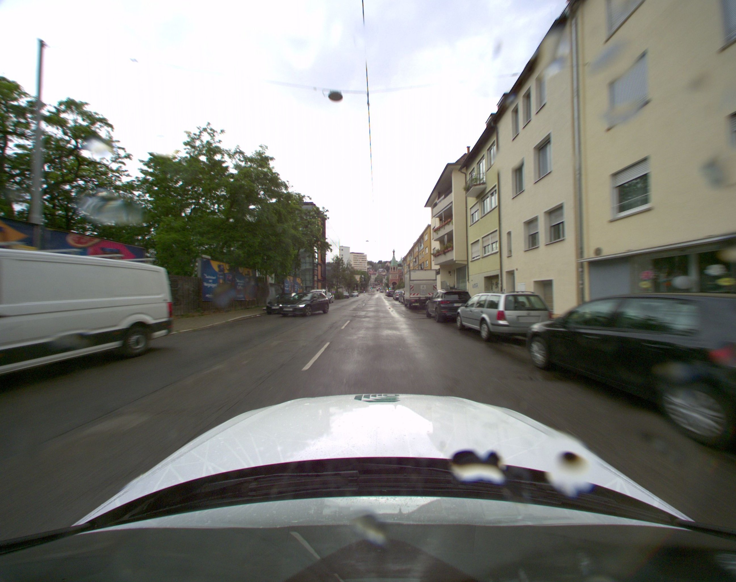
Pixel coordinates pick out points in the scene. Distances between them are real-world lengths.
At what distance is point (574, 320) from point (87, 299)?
9215 mm

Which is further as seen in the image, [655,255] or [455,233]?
[455,233]

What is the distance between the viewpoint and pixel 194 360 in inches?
243

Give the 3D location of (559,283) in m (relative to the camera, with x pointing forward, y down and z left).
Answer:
(11.60, -0.23, -7.84)

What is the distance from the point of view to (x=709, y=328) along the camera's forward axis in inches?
107

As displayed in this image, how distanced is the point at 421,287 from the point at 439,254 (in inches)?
437

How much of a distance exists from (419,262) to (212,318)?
59516 mm

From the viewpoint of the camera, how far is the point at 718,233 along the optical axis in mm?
6030

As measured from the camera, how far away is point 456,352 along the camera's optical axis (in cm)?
674

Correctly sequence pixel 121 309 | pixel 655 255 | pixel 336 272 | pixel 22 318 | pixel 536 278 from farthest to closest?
pixel 336 272
pixel 536 278
pixel 655 255
pixel 121 309
pixel 22 318

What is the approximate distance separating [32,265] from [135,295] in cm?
203

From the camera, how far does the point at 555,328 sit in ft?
16.1

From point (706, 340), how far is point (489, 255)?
1719 centimetres

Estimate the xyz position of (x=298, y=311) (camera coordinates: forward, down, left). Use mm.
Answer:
(16072, 1291, 4338)

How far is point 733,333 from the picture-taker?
8.21 ft

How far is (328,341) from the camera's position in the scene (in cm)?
830

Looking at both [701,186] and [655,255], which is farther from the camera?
[655,255]

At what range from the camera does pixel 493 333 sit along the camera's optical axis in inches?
323

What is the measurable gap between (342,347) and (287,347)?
1.54 m

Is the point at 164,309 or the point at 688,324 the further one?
the point at 164,309

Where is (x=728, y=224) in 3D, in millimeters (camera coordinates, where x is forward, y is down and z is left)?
(6191, -1446, -7981)

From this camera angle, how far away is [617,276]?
8994mm

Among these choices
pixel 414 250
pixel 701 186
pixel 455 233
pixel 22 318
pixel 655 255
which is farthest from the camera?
pixel 414 250
